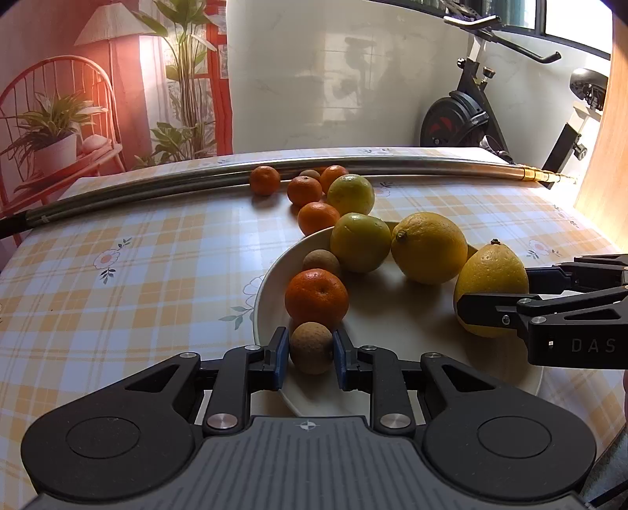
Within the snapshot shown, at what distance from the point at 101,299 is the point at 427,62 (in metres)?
1.669

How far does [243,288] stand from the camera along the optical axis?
220 millimetres

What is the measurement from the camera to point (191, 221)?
0.962ft

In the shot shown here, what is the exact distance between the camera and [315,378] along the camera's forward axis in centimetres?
15.7

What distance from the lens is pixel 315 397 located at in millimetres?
146

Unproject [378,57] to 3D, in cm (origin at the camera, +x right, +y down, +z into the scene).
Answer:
(34.3, -103.1, 116.1)

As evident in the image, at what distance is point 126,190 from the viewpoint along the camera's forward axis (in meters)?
0.314

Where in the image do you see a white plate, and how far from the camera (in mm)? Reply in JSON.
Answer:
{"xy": [393, 337], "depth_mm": 182}

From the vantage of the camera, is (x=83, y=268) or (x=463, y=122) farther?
(x=463, y=122)

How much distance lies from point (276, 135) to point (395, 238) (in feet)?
4.301

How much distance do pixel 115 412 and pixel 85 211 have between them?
376 mm

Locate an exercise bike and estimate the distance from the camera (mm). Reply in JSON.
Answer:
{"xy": [467, 118], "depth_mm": 999}

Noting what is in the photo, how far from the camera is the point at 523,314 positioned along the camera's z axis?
0.368ft

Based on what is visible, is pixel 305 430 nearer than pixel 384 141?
Yes

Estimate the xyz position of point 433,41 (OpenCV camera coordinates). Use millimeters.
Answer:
(648, -1169, 1095)

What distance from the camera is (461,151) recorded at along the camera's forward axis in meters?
0.536

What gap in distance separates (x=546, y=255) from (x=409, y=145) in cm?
143.8

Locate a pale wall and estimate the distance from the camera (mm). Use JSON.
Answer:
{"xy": [334, 71], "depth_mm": 1183}

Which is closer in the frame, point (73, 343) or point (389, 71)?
point (73, 343)

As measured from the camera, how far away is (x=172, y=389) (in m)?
0.070
